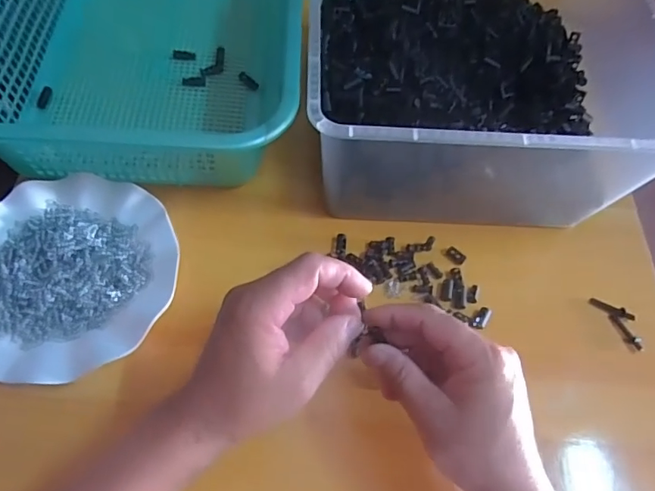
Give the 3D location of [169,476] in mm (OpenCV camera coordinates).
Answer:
(-90, 132, 283)

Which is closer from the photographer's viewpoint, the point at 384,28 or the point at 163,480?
the point at 163,480

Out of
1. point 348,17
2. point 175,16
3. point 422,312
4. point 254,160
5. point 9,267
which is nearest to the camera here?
point 422,312

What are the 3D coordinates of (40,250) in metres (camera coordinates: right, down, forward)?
(-0.237, 0.004, 0.403)

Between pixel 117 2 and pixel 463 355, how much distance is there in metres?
0.562

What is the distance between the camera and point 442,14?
1.589 feet

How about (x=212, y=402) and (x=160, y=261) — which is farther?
(x=160, y=261)

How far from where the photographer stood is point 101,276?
0.397 meters

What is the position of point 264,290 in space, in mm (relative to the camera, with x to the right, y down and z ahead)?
(-36, 26, 290)

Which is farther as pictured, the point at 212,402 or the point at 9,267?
the point at 9,267

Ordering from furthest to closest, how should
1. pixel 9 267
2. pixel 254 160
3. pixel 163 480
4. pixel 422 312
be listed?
pixel 254 160 > pixel 9 267 > pixel 422 312 > pixel 163 480

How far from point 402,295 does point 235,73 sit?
0.304 metres

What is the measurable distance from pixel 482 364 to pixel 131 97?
42.5cm

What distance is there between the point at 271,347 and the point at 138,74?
1.264 ft

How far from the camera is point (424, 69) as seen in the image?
0.460m

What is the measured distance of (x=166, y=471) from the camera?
0.282m

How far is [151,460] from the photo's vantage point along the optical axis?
280 millimetres

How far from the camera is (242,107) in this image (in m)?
0.528

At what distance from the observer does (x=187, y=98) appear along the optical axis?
0.524m

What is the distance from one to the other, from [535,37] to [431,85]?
0.132m

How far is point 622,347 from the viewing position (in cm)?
44.6

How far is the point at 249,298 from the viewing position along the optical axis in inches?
11.35

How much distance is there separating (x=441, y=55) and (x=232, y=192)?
23.8 cm
